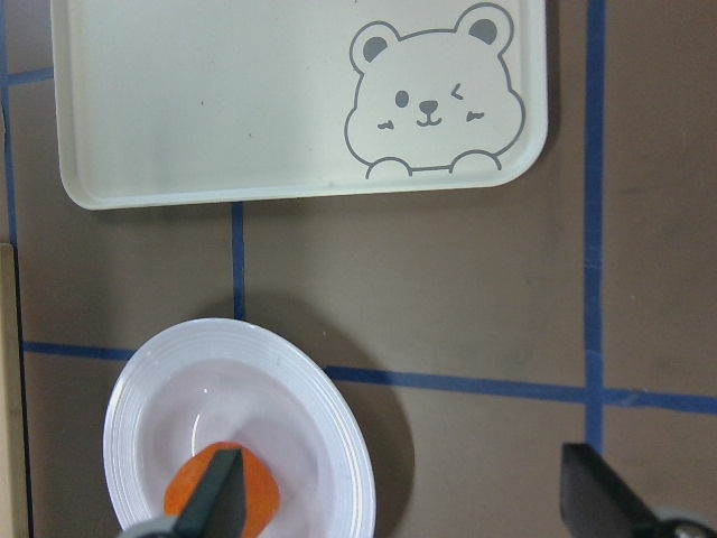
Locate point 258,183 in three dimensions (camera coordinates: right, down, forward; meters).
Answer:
(-0.074, -0.062, 0.375)

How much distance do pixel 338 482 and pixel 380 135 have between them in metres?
0.229

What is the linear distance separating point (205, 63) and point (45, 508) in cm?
42.6

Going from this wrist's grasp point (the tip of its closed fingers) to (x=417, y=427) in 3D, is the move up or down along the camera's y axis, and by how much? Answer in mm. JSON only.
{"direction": "down", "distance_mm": 48}

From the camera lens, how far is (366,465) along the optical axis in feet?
1.078

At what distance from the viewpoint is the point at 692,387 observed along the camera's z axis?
290mm

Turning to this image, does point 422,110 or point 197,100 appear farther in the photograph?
point 197,100

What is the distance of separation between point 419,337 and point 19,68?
0.419 m

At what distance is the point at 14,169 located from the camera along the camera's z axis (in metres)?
0.465

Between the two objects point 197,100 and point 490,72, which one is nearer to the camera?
point 490,72

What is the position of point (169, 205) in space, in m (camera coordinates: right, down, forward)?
(-0.148, -0.049, 0.403)

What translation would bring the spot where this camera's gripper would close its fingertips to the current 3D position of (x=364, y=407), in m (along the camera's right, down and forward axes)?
(-0.009, 0.038, 0.201)

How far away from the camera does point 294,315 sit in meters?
0.375

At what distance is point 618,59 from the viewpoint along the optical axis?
0.960 feet

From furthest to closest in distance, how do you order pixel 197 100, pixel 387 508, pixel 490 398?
pixel 197 100, pixel 387 508, pixel 490 398

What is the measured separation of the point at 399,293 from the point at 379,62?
151 mm

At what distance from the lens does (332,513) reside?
35.2 centimetres

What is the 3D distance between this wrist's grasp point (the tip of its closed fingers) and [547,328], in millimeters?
186

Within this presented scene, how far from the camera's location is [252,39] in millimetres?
369

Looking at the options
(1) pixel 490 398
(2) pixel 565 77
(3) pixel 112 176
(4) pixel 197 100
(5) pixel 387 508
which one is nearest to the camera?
(2) pixel 565 77

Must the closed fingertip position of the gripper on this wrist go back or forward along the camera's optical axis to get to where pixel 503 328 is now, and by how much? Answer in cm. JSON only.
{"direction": "forward", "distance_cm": 16.4}

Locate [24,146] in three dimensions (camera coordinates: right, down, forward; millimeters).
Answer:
(-298, -109, 459)

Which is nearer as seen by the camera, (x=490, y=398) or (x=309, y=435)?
(x=490, y=398)

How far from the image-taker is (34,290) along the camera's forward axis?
466 millimetres

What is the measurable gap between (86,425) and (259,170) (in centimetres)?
27.8

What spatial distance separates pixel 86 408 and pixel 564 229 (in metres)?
0.414

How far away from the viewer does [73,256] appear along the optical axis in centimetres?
44.6
